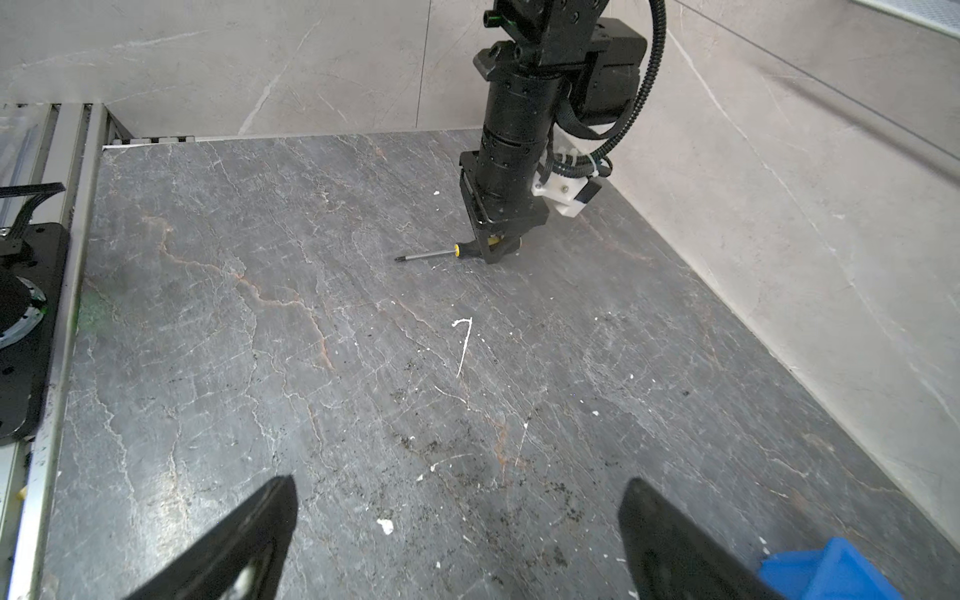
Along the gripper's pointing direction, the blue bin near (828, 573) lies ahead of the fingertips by 6.3 cm.
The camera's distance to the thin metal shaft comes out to 40.3 cm.
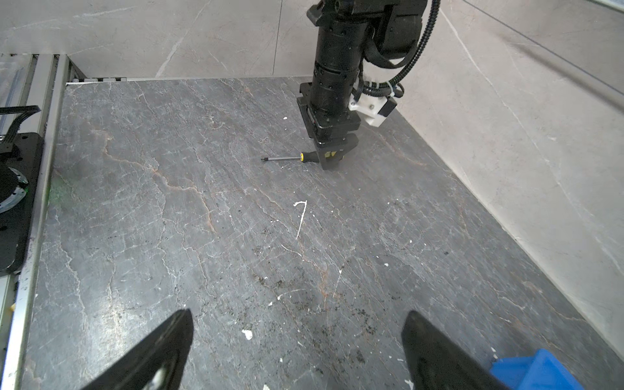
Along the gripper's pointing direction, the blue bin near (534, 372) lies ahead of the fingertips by 6.3 cm.
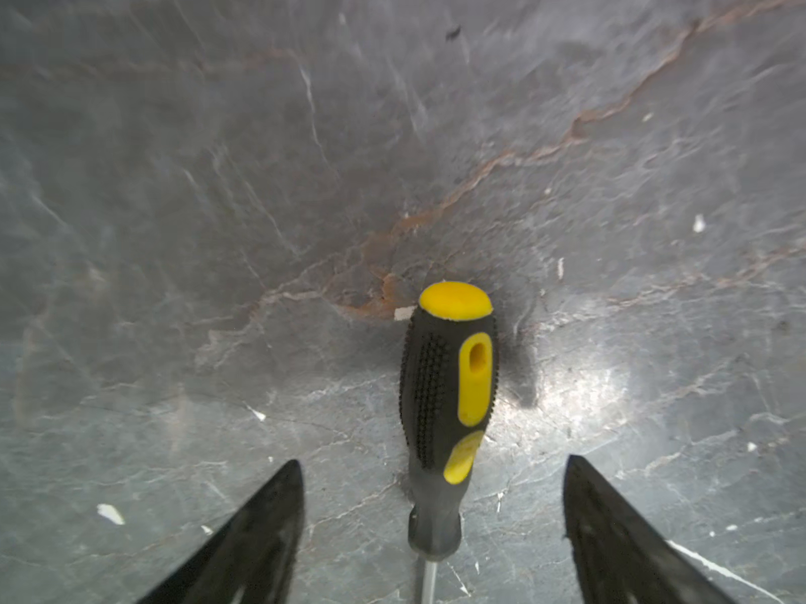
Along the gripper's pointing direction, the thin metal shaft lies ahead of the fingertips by 0.8 cm.
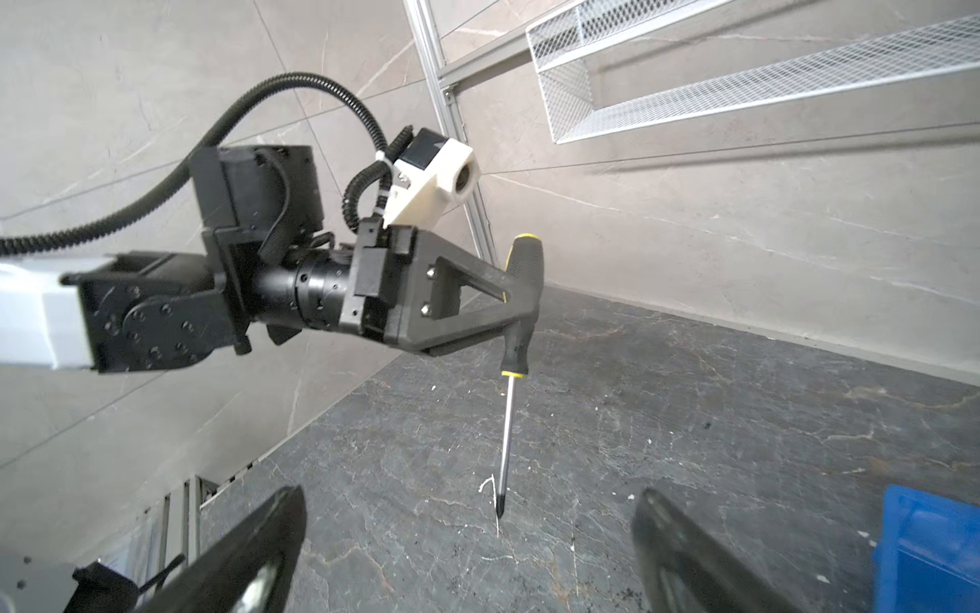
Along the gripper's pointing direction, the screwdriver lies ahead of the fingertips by 13.6 cm.
